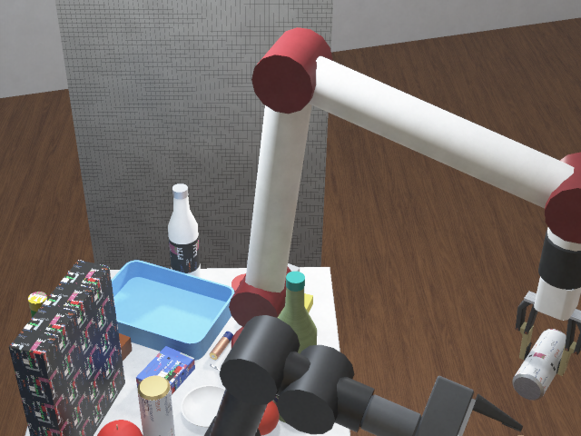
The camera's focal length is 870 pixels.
the tray seen at [170, 308] vs the surface at [150, 253] farther: The surface at [150, 253].
estimated depth of the box seen at [71, 356]: 1.34 meters.
the bottle seen at [183, 234] z-depth: 1.72 meters.
lens-to-battery seen at [221, 345] distance: 1.64 meters.
the box seen at [71, 356]–the battery seen at [221, 345] distance: 0.36 meters.
